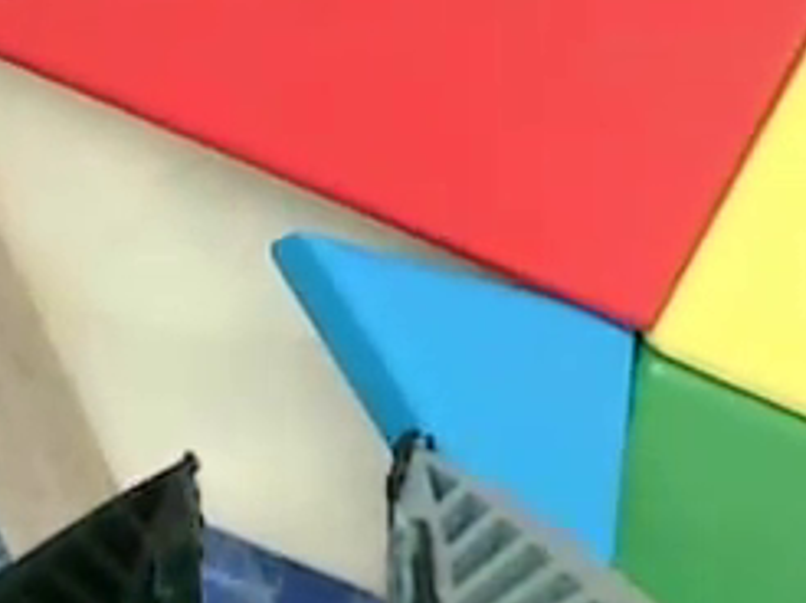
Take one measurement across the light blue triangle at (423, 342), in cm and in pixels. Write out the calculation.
Real span: about 3.6 cm
Edges: (276, 262), (624, 452)
Span in the image = sqrt((624 - 276)^2 + (452 - 262)^2) = 396 px
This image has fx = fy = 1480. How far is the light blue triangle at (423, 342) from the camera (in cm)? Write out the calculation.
Depth = focal length * real span / span in the image = 1480 * 3.6 / 396 = 13.5 cm
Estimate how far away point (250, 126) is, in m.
0.13
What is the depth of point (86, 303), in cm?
13.9
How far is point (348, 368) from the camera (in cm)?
13.6
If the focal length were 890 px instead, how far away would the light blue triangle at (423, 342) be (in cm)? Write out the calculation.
Depth = focal length * real span / span in the image = 890 * 3.6 / 396 = 8.1 cm
